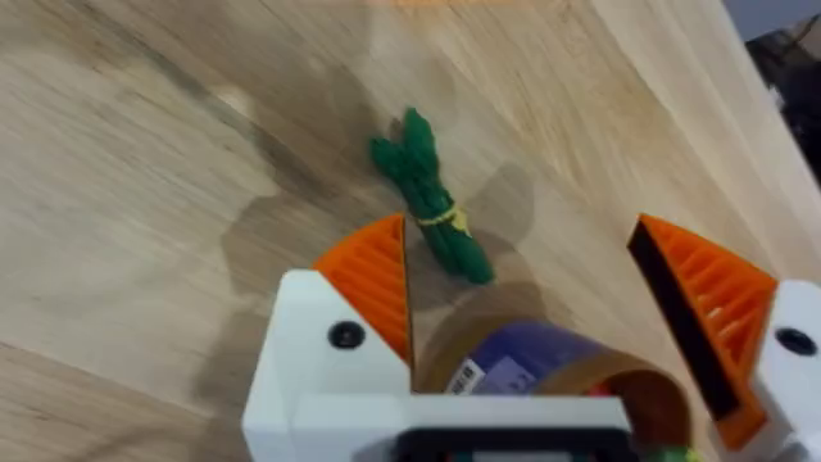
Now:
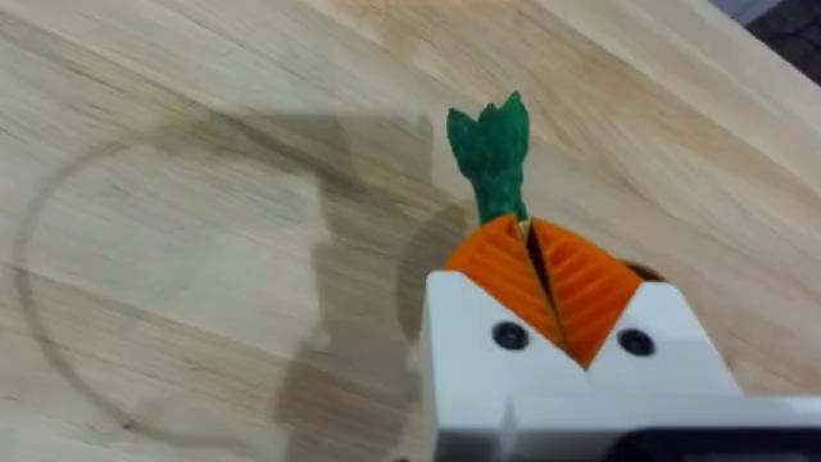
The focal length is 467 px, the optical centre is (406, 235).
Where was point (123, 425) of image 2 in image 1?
out of view
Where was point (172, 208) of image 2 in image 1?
[30, 172]
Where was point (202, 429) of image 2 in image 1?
out of view
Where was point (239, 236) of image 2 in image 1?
[137, 232]
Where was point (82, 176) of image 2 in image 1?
out of view
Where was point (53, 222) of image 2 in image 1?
out of view
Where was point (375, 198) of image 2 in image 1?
[345, 208]
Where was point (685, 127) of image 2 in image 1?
[693, 186]
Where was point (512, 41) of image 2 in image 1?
[551, 41]
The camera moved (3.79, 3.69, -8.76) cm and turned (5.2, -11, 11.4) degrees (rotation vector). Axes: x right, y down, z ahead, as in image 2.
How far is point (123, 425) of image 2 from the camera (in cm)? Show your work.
In image 1: out of view, so can't triangulate
Depth by eye ≈ 29.3 cm
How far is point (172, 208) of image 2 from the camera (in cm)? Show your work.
In image 1: (30, 172)
Lens distortion: small
Corrected for the turn = (30, 172) rotated by (-5.2, 11, -11.4) degrees = (159, 278)
Parallax in y = 278 - 208 = 70 px
Pixels from centre = 278 - 235 = 43 px
Depth = (focal length · move down - pixels from centre · move ahead) / parallax = (467 · 3.69 - 43 · (-8.76)) / 70 = (1723.23 - (-376.68)) / 70 = 2099.91 / 70 = 30.0 cm
